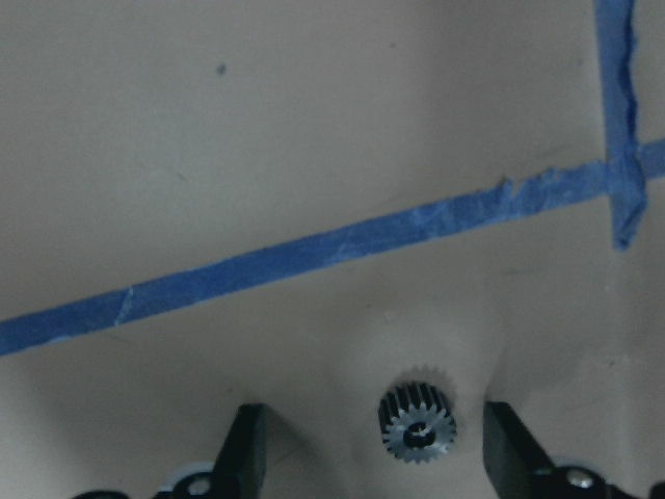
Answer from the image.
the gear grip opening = 20 mm
